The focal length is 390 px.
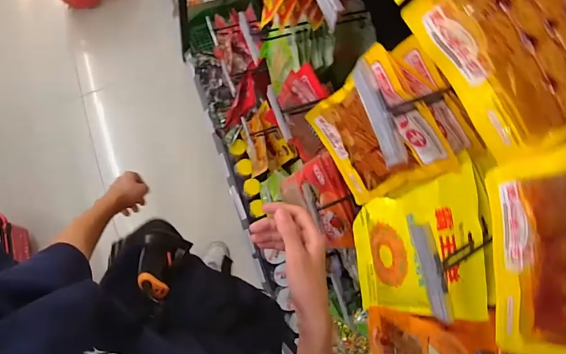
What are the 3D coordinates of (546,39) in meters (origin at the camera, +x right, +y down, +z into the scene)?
(0.195, -0.094, 0.224)

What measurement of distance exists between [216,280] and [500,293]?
48.0 centimetres

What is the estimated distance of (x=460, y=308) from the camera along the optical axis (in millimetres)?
409

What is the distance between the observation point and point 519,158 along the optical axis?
0.960 ft

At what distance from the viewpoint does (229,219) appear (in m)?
1.491

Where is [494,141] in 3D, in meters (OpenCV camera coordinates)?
(0.191, -0.029, 0.314)

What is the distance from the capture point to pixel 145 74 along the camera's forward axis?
63.77 inches

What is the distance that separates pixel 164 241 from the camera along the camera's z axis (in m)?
0.657

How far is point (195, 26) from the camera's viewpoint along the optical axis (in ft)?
4.742

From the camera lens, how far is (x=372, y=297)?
599 mm

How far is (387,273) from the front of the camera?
54.6cm

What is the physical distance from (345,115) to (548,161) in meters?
0.327

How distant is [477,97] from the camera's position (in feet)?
1.013

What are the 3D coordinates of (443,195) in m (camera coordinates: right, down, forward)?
(0.194, 0.023, 0.446)
